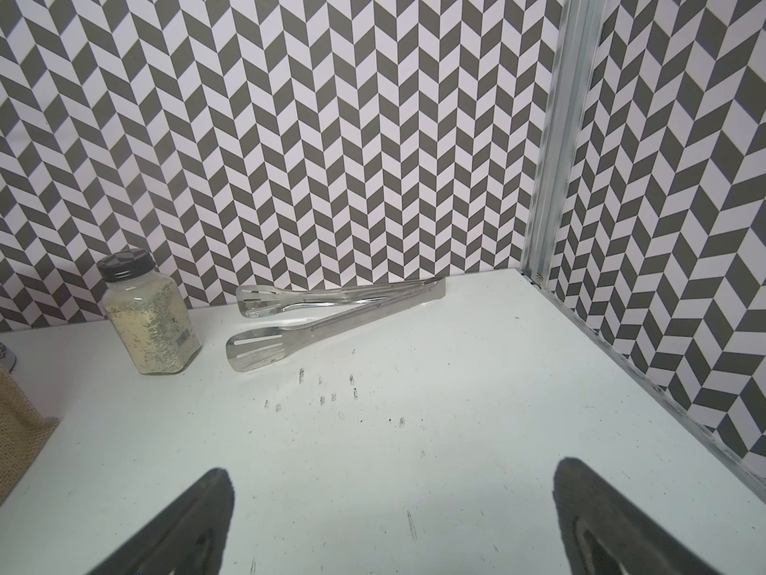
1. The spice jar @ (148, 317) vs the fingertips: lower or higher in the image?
The spice jar @ (148, 317) is higher in the image.
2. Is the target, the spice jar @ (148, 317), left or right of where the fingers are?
Should be left.
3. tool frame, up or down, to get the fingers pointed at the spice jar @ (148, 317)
It's down in the gripper's frame.
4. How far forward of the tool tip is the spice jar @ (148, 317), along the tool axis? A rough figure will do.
The spice jar @ (148, 317): 21 cm.
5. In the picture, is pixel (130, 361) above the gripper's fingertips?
Yes.
